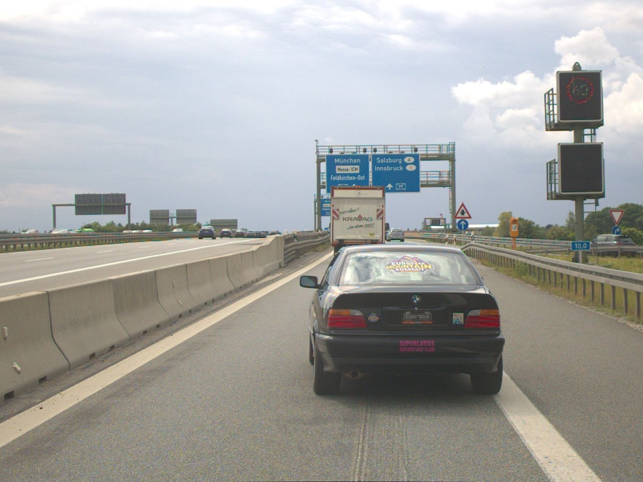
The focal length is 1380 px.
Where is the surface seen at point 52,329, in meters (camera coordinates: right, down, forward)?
(-2.68, 0.88, 13.77)

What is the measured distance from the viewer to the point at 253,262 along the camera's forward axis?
115ft

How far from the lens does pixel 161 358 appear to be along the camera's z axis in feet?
51.5

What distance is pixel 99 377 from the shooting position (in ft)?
45.4

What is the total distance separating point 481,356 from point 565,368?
4.29 metres

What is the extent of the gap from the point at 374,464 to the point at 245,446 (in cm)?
109

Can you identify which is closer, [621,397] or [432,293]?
[432,293]

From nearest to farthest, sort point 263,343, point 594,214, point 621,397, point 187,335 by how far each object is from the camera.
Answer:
point 621,397
point 263,343
point 187,335
point 594,214

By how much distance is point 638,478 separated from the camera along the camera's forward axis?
832 centimetres

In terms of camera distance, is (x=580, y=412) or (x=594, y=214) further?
(x=594, y=214)

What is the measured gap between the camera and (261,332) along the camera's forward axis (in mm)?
19795

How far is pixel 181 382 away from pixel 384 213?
4145cm

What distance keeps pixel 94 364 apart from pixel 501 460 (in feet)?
22.1

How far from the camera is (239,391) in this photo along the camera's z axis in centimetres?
1275

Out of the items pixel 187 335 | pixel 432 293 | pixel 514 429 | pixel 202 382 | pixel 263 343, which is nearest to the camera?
pixel 514 429

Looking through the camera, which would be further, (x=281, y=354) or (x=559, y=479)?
(x=281, y=354)

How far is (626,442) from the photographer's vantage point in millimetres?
9781

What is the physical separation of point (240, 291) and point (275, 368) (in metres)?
15.1

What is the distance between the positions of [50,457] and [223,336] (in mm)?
9923

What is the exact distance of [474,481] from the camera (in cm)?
829

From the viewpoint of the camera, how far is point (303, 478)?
8336 mm

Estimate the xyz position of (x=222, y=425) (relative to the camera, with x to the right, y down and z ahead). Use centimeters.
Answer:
(-75, 139, 1046)

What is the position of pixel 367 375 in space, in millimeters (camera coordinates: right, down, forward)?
(362, 1064, 10952)
